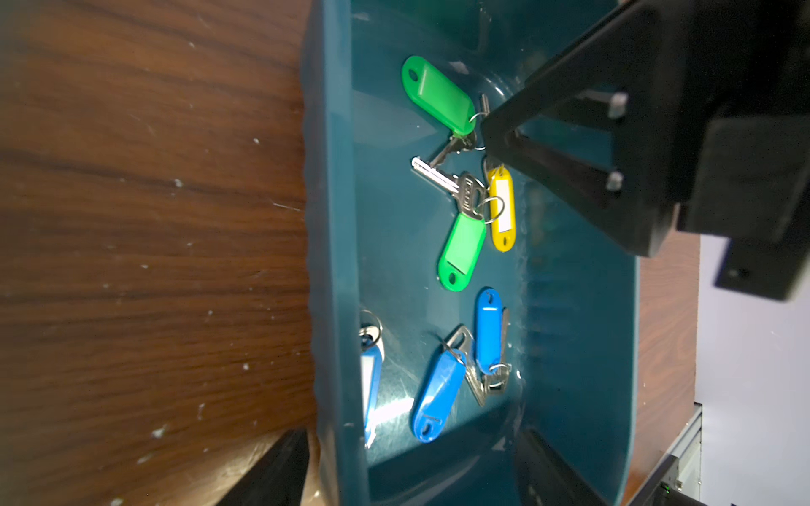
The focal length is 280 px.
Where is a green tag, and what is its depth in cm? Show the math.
Location: (431, 90)
Edges: (402, 67), (474, 126)
Apparent size = sqrt((474 - 402)^2 + (126 - 67)^2) = 93 px
True size ≈ 5.0 cm
Distance from the camera = focal length * true size / apparent size = 280 * 5.0 / 93 = 15.1 cm
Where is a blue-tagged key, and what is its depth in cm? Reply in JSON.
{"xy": [490, 306], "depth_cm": 17.5}
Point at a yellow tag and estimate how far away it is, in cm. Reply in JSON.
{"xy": [499, 176], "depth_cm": 17.6}
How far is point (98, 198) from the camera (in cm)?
8.3
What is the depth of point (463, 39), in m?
0.148
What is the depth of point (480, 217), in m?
0.168
